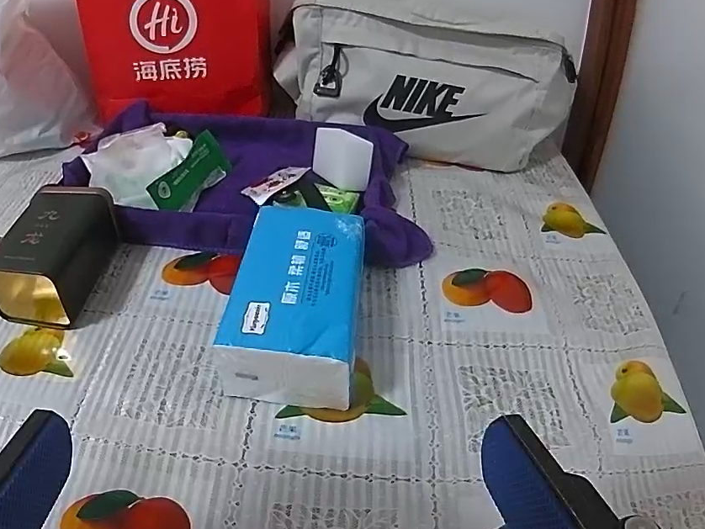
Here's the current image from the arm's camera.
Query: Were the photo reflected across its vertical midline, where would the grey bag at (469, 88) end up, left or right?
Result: left
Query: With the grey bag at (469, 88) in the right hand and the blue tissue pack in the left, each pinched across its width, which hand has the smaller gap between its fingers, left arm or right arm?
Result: left arm
